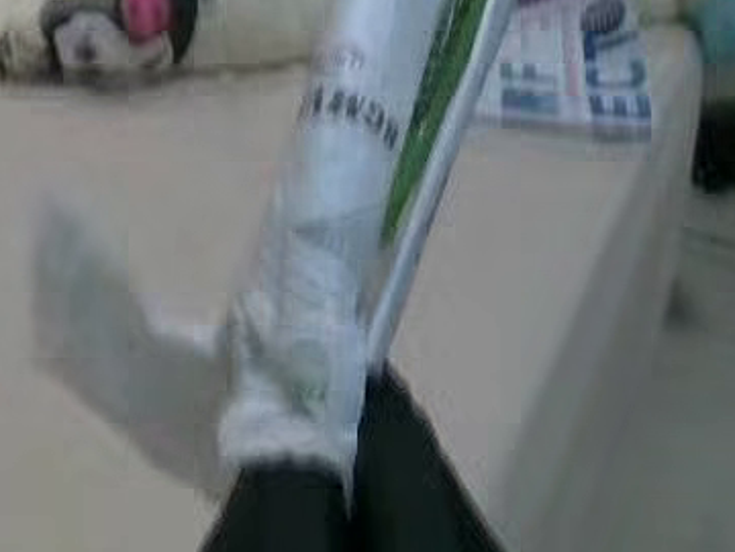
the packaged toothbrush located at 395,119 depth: 111 mm
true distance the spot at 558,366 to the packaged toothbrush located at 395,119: 295 mm
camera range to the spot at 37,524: 270 mm
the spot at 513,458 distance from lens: 335 mm
